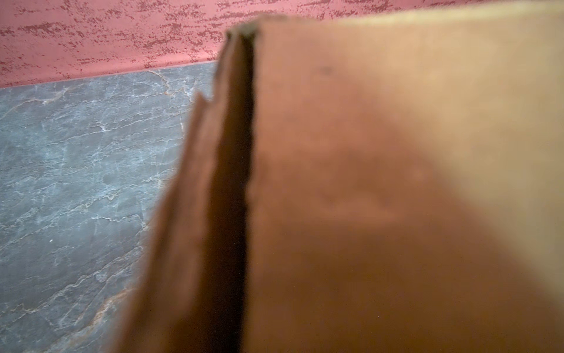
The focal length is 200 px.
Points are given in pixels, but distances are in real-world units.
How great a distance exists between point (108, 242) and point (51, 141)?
16.6 cm

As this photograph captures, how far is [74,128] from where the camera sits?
9.80 inches

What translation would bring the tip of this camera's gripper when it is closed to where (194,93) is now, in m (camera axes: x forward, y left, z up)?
(0.160, 0.108, 0.148)

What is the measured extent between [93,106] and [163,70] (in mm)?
99

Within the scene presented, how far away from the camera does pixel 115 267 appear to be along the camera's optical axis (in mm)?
175

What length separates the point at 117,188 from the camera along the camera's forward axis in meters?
0.21

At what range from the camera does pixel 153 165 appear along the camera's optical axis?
216 mm

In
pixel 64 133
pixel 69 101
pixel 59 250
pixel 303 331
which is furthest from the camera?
pixel 69 101

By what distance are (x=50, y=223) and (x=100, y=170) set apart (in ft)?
0.21

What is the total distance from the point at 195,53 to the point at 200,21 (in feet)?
0.15

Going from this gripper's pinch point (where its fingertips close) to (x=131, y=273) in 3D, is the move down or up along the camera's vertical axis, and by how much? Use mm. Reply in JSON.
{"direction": "down", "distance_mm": 29}

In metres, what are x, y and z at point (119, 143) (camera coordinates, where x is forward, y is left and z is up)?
(0.232, 0.188, 0.035)

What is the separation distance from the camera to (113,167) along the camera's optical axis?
0.22 meters

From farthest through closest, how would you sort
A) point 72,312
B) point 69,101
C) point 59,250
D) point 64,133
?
1. point 69,101
2. point 64,133
3. point 59,250
4. point 72,312

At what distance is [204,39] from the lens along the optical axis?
11.14 inches

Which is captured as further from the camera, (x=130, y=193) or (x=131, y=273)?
(x=130, y=193)

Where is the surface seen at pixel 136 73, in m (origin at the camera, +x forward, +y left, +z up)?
(0.283, 0.204, 0.136)

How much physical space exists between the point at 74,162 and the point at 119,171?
0.06 meters

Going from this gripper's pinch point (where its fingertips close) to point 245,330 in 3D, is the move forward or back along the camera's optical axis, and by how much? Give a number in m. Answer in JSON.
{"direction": "back", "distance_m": 0.029}

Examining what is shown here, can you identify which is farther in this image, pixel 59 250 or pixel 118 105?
pixel 118 105

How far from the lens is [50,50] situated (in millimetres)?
283

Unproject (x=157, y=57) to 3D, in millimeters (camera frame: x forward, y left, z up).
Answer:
(303, 187, 167)

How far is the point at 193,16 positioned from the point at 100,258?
0.914ft

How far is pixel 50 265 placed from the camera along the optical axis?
18.1cm

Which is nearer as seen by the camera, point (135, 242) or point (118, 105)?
point (135, 242)

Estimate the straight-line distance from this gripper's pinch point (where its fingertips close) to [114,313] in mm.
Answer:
158

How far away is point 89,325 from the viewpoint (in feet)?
0.52
